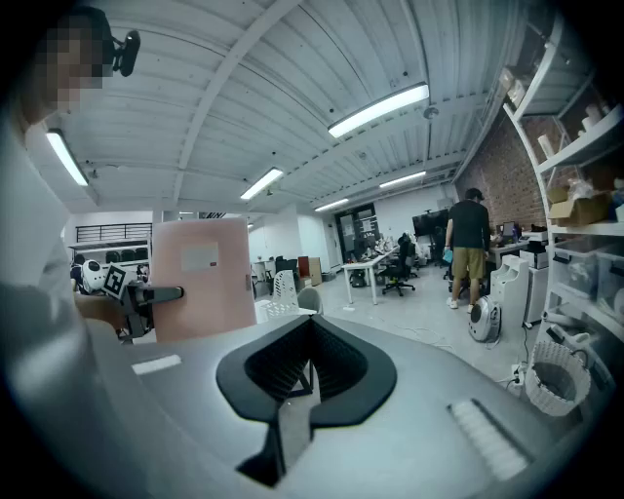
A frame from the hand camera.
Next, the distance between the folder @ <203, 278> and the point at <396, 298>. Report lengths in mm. 3044 mm
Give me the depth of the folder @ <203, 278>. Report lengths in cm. 27.4 cm
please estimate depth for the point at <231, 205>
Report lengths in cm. 396.6 cm
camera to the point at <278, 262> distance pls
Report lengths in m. 4.681 m
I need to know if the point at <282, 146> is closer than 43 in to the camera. No
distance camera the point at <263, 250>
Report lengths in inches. 220.1 in
